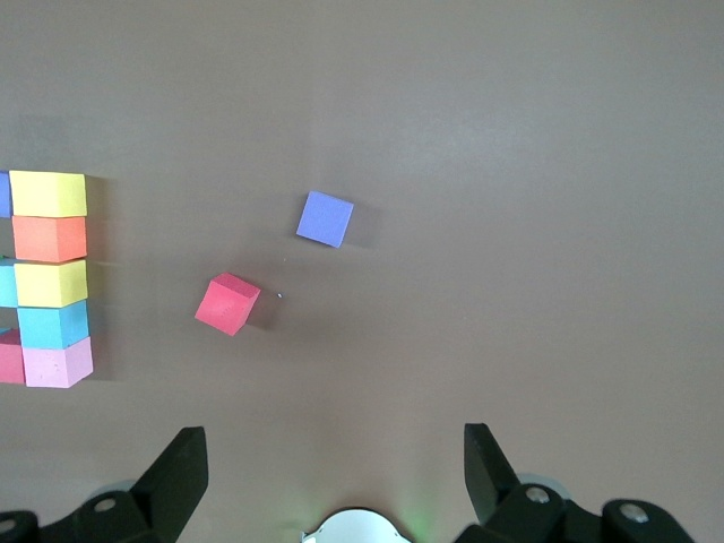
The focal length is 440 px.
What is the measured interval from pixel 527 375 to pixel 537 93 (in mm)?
412

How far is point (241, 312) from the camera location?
1.989ft

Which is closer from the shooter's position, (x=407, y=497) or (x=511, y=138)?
(x=511, y=138)

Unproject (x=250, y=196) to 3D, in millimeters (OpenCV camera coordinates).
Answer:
(-165, -112, 634)

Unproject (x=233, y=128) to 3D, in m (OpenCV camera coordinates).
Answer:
(-0.185, -0.205, 0.617)

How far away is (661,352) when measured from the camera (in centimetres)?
66.1

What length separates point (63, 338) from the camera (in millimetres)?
622

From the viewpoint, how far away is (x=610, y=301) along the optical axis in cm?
64.9

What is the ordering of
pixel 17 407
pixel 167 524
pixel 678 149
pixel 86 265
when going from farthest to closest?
pixel 17 407, pixel 86 265, pixel 678 149, pixel 167 524

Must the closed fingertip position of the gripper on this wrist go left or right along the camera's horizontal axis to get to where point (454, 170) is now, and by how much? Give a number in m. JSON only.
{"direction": "right", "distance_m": 0.138}

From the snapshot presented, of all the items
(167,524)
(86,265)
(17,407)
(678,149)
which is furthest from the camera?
(17,407)

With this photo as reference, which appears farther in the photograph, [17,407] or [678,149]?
[17,407]

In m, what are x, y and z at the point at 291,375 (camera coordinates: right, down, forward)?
(-0.115, 0.159, 0.685)

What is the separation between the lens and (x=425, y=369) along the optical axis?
2.221 feet

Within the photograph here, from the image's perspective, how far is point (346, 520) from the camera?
70.4 cm

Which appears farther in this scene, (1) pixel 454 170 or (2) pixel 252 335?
(2) pixel 252 335

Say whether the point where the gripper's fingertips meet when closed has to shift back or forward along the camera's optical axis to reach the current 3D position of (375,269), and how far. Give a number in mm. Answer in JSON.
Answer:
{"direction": "forward", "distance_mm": 486}

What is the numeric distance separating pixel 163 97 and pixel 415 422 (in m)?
0.611

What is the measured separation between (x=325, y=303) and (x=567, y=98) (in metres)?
0.447

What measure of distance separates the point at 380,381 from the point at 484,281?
0.222m

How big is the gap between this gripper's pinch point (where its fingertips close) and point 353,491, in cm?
63.2

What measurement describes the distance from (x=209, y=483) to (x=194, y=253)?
0.387m

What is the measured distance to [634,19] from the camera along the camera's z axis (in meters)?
0.576

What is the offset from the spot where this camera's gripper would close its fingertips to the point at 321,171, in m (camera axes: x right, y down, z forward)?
(-0.050, -0.205, 0.461)

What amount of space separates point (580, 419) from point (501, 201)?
367 millimetres

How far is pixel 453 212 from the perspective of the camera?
0.631m

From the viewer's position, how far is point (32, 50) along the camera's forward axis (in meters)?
0.604
